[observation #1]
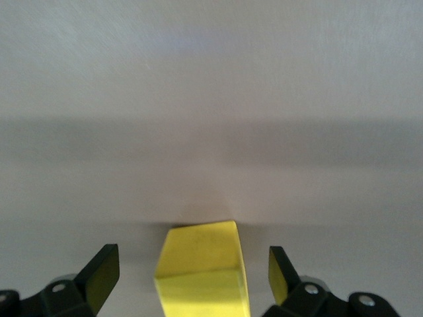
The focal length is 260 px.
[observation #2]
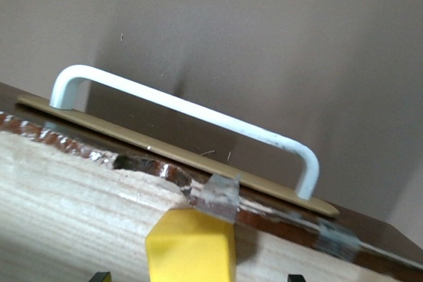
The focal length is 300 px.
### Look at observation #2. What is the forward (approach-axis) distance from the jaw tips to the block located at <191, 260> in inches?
Roughly 0.3 inches ahead of the tips.

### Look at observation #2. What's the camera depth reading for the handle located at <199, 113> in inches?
It's 7.0 inches away.

